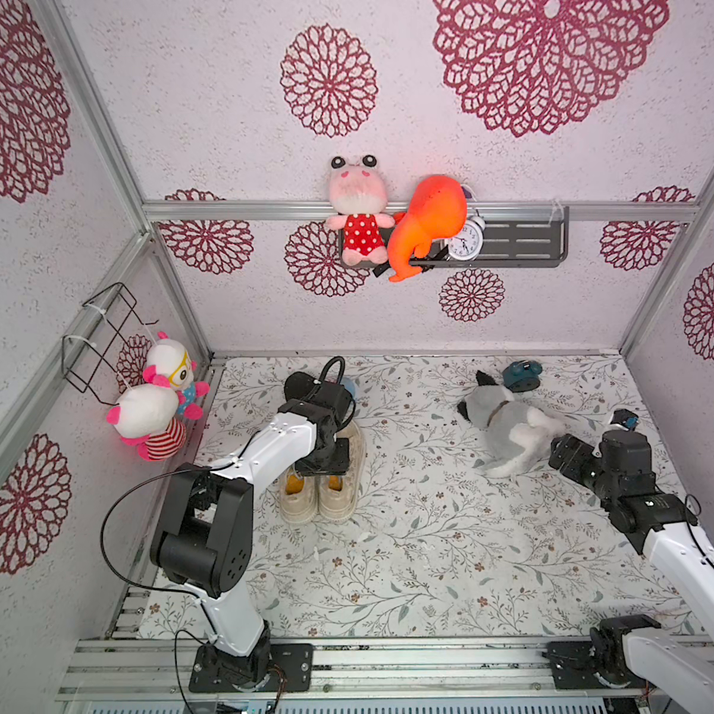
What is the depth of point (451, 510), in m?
0.945
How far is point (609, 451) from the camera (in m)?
0.646
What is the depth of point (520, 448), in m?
0.924
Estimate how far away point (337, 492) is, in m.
0.875
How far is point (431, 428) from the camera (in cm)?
108.2
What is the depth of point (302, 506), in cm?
89.9
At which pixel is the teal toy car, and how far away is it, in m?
(519, 375), 1.104 m
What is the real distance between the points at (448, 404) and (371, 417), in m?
0.200
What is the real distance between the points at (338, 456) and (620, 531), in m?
0.484
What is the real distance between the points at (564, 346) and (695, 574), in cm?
86.1
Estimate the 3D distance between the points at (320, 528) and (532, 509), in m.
0.449
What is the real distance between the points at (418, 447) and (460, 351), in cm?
36.1
